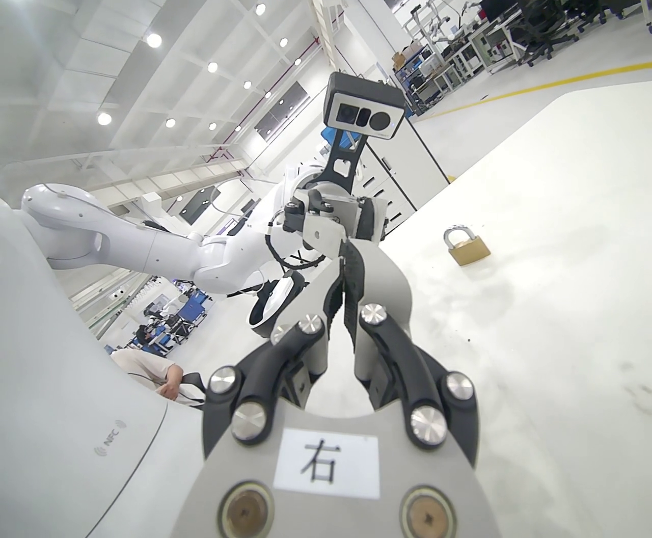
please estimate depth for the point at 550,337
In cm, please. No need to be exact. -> 21 centimeters
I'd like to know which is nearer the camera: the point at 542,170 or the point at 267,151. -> The point at 542,170
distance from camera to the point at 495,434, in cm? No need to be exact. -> 19 centimeters
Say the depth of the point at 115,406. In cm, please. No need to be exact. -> 25 centimeters
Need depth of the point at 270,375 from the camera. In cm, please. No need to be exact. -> 7 centimeters
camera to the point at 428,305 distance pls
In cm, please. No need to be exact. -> 35 centimeters
